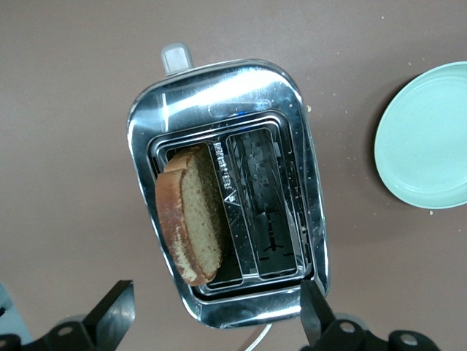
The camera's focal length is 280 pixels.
Input: Give the position of the toaster in the camera frame (x right, y down, z forward), in mm.
Output: (4, -55, 220)
Input: Using a camera-centered coordinate system with x right, y down, z forward, where is the bread slice, in mm?
Output: (-36, 16, 215)
